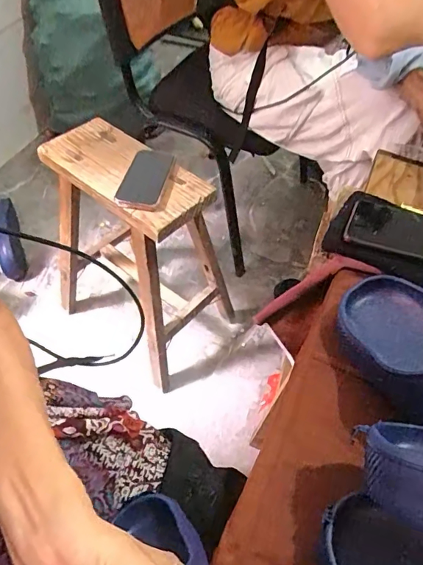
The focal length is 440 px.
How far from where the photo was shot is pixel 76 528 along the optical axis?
0.822 feet

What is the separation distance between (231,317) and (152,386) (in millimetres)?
300

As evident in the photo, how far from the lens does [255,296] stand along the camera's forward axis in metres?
1.324

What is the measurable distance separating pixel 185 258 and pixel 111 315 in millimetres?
307

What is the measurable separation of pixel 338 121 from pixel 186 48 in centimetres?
202.6

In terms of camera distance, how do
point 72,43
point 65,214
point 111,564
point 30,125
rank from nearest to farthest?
point 111,564 < point 65,214 < point 72,43 < point 30,125

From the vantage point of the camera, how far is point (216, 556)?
35.7cm

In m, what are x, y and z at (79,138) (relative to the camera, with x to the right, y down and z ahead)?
(-0.286, -0.312, 0.970)

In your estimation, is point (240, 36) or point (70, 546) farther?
point (240, 36)

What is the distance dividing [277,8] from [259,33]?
0.336 ft

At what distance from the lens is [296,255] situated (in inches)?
56.64

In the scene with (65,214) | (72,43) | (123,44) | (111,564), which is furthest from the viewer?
(72,43)

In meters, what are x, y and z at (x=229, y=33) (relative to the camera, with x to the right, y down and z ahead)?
(0.045, -0.613, 1.110)

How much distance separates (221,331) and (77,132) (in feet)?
2.102

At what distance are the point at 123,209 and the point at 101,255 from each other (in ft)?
1.423

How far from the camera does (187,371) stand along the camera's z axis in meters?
1.187

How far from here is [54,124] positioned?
190.6 centimetres

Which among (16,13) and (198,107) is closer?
(198,107)

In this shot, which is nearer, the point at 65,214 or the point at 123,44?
the point at 65,214

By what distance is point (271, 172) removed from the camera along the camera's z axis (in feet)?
5.887

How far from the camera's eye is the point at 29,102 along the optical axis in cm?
180.3

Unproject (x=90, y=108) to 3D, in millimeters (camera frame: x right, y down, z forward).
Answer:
(-465, -668, 1726)

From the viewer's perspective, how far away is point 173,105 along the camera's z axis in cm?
118.5
